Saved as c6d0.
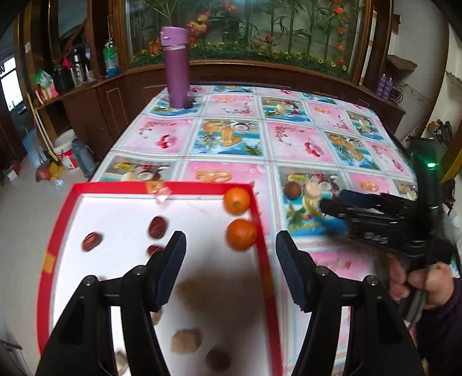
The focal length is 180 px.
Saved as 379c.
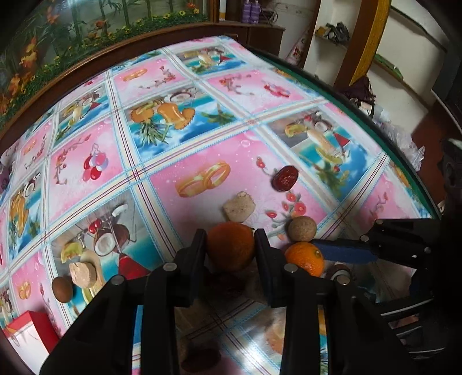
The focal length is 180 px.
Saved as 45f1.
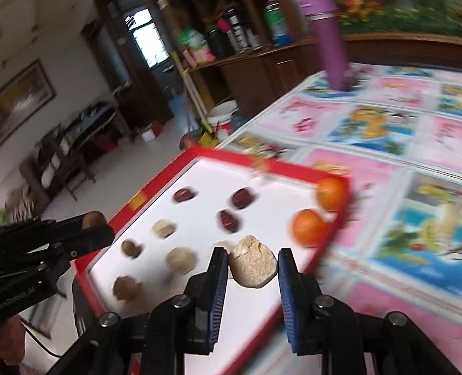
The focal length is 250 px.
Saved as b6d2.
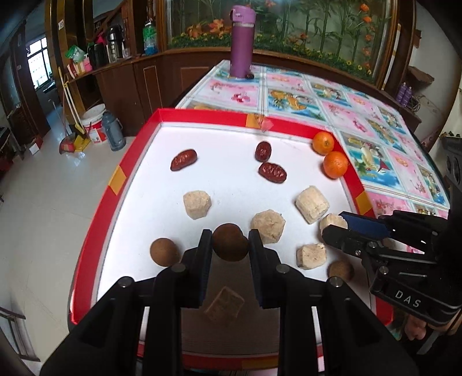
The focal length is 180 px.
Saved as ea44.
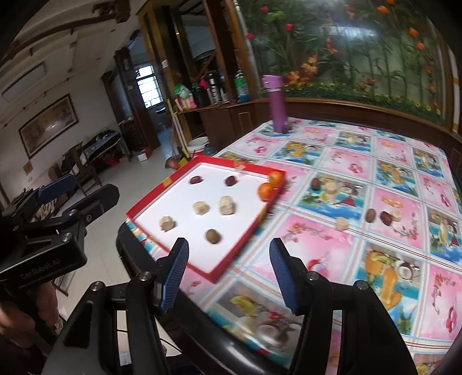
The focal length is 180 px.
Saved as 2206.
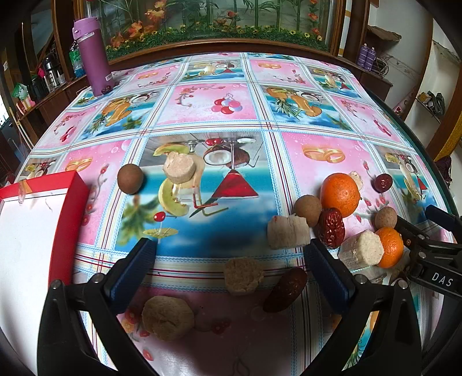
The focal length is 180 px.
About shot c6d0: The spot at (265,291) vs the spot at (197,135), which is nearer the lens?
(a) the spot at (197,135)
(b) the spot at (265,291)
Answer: b
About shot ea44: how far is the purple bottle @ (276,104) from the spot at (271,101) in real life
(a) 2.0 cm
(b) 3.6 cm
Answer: a
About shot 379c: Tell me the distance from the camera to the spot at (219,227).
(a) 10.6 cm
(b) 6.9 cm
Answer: a
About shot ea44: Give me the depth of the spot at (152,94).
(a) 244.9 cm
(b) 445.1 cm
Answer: b
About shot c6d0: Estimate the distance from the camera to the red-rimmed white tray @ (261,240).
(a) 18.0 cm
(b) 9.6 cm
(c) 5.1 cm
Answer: a
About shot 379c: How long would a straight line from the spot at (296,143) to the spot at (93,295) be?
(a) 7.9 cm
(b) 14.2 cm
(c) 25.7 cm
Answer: c
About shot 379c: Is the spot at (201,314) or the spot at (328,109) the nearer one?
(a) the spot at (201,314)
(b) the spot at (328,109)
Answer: a
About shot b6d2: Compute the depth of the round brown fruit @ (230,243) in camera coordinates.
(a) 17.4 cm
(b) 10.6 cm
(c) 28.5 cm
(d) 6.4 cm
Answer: b
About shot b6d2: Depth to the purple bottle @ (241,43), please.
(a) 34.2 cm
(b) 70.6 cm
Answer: a
